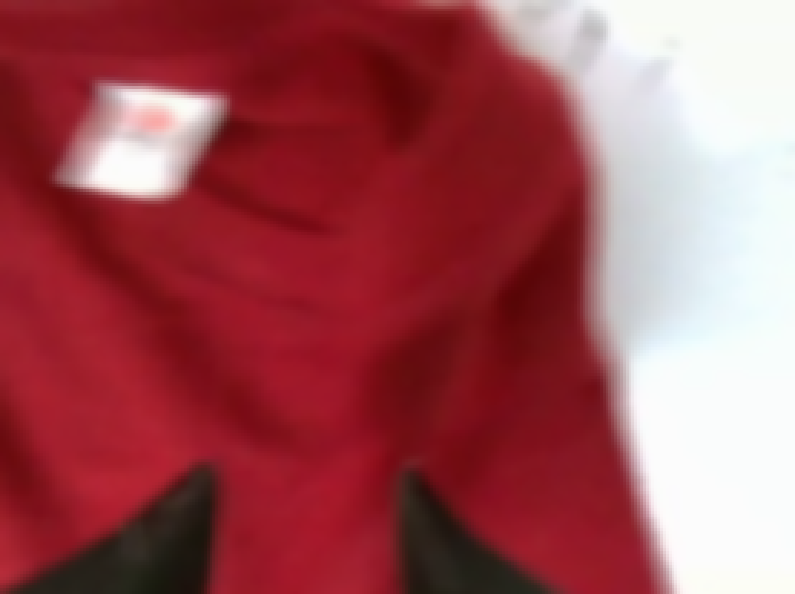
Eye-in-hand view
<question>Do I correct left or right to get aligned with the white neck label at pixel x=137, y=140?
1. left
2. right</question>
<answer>1</answer>
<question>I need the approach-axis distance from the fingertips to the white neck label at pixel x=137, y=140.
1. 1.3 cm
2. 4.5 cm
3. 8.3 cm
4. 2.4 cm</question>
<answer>3</answer>
